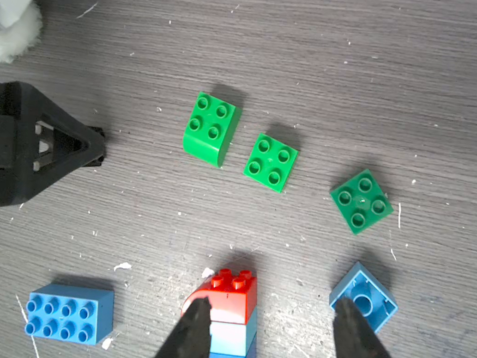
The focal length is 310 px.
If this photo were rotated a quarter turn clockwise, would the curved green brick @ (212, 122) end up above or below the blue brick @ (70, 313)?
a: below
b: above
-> a: below
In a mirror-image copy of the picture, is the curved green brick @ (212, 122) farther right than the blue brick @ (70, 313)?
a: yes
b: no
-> b: no
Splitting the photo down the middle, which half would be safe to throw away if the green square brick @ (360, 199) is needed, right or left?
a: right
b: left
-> b: left
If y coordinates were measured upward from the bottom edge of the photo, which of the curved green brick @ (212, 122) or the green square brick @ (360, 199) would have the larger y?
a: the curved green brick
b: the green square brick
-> a: the curved green brick
